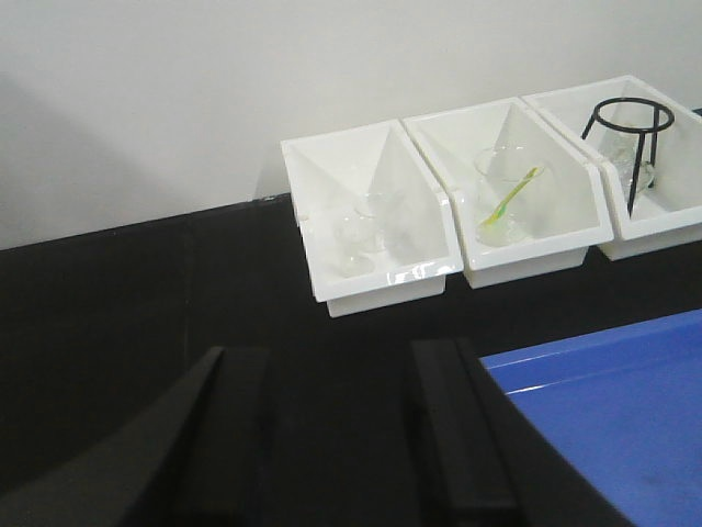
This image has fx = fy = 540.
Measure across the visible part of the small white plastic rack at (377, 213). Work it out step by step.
Physical size ≈ 15.1 cm
Edge pixels: (301, 230), (447, 198)
Size in the image = sqrt((447 - 301)^2 + (230 - 198)^2) = 149 px
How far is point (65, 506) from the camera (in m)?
0.065
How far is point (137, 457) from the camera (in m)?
0.077
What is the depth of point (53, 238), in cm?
75.6
